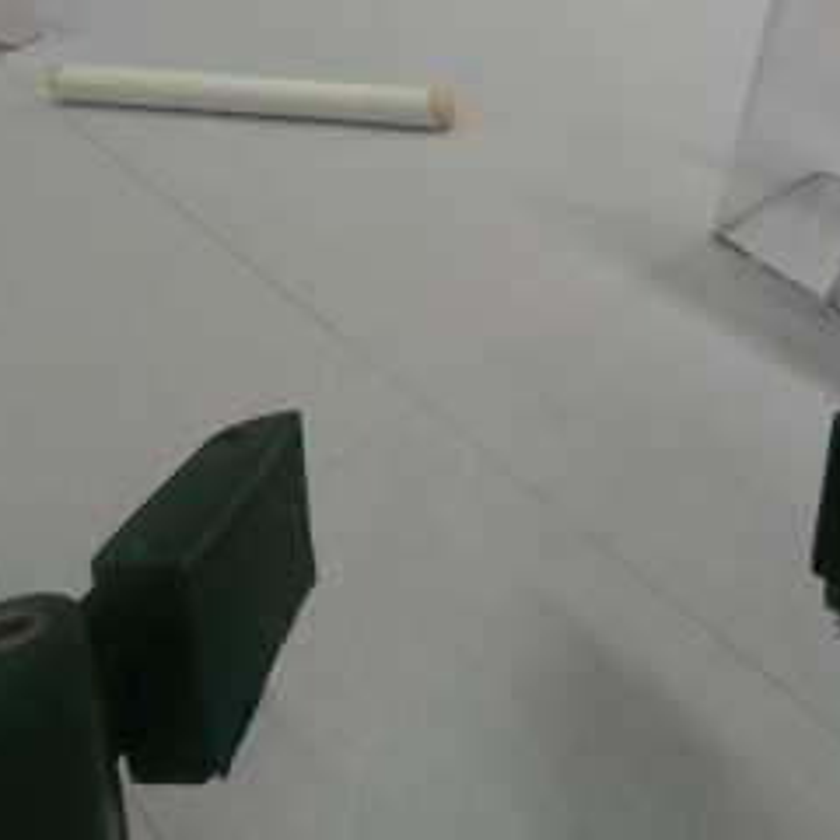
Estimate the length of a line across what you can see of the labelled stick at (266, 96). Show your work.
Actual size ≈ 14.5 cm
Opposite edges: (50, 80), (451, 110)
Size in pixels = √((451 − 50)² + (110 − 80)²) = 402 px
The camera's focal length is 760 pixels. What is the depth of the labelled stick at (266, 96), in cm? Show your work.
Distance = focal length × actual size ÷ size in pixels = 760 × 14.5 ÷ 402 = 27.4 cm
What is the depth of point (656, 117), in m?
0.27
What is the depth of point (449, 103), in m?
0.26
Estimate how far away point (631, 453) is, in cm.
17.5
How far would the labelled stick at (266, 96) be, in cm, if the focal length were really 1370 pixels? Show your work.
Distance = focal length × actual size ÷ size in pixels = 1370 × 14.5 ÷ 402 = 49.4 cm
